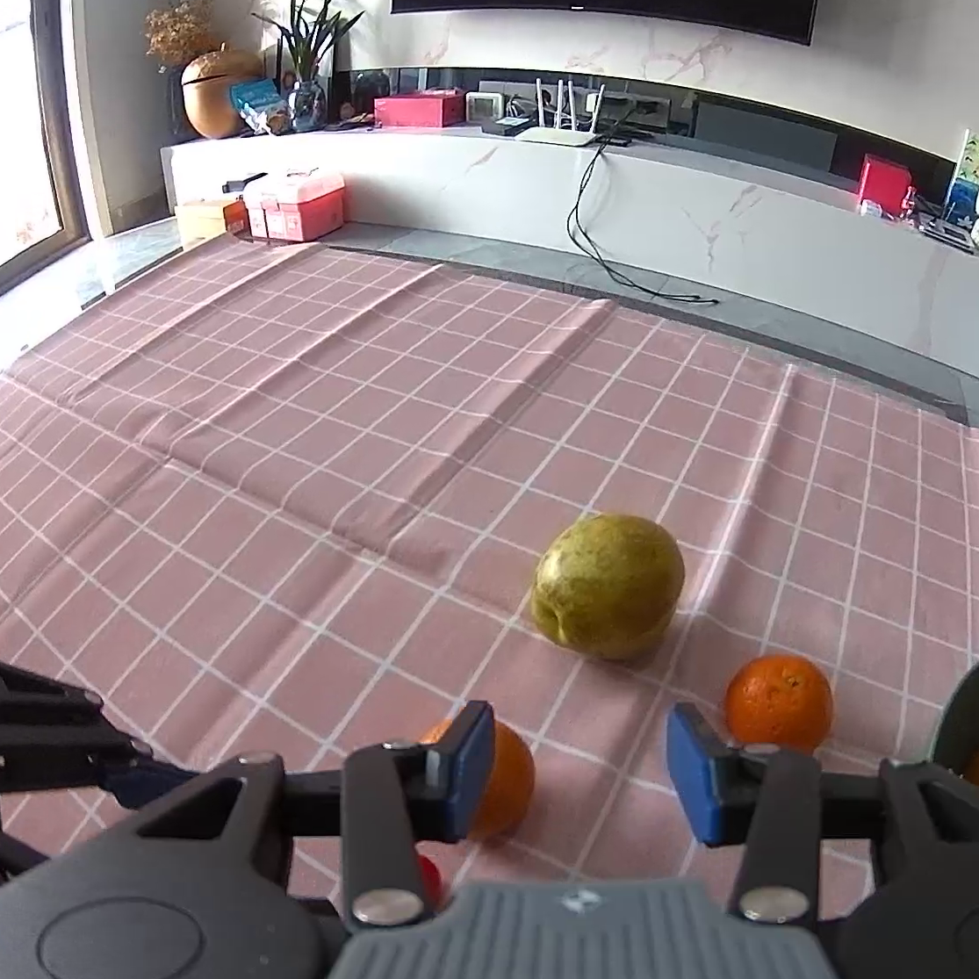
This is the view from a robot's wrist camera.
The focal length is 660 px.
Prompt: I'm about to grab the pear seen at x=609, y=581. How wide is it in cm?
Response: Approximately 6.0 cm.

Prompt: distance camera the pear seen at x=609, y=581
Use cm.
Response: Approximately 26.3 cm.

